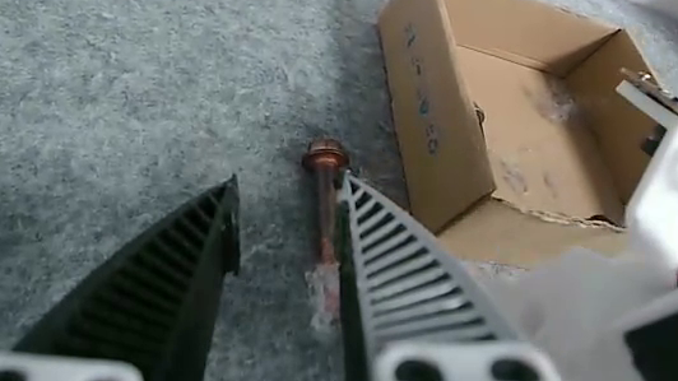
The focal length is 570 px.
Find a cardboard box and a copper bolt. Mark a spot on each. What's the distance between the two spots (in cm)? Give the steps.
Cardboard box: pixel (525, 185), depth ≈ 31.2 cm
Copper bolt: pixel (324, 159), depth ≈ 25.7 cm
Difference in the image plane ≈ 11.5 cm
Depth difference = 31.2 - 25.7 = 5.5 cm
Distance = √(difference in the image plane² + depth difference²) = √(11.5² + 5.5²) = 12.7 cm
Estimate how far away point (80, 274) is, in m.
0.192
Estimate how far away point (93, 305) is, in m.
0.090
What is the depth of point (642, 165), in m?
0.333
